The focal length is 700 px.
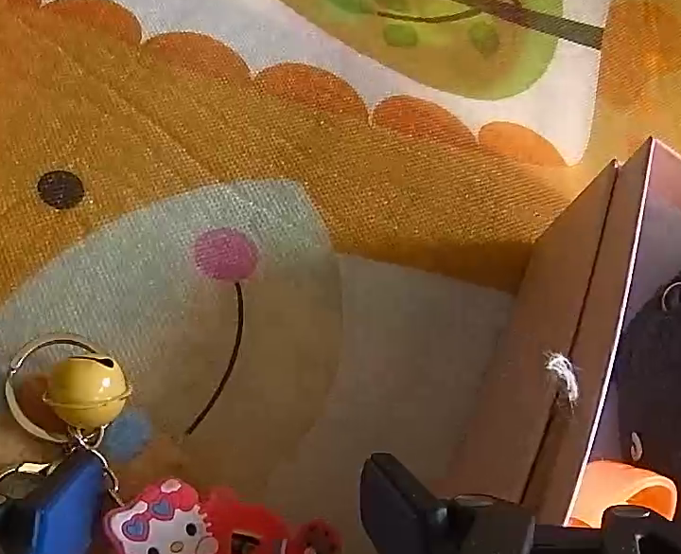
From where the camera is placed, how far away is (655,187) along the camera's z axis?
0.607ft

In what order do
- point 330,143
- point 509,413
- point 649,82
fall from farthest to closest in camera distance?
point 649,82
point 330,143
point 509,413

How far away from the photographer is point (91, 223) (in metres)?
0.197

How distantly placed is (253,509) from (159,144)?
121 mm

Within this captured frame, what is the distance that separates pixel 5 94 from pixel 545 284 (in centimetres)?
18.2

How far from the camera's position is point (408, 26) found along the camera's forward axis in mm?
286

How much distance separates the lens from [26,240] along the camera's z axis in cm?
18.9

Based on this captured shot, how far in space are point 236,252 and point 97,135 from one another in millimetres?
59

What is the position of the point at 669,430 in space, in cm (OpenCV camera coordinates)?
(9.1, 4.0, 17.5)

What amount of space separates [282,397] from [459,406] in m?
0.053

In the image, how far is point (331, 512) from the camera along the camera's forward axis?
180 mm

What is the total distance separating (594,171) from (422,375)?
12.7 centimetres

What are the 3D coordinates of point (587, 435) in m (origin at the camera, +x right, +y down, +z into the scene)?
(0.049, 0.030, 0.130)

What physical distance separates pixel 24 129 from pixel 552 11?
9.17 inches

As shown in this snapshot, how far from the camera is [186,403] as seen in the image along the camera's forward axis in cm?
18.2

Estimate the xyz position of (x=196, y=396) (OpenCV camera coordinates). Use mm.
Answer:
(-38, 32, 184)

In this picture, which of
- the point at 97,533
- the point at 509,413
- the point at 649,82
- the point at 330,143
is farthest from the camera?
the point at 649,82

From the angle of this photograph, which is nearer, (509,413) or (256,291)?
(509,413)

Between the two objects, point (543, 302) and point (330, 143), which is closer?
point (543, 302)

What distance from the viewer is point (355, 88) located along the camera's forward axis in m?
0.250

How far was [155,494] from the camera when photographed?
0.143 m

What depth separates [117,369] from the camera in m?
0.157

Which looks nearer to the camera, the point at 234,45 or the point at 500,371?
the point at 500,371
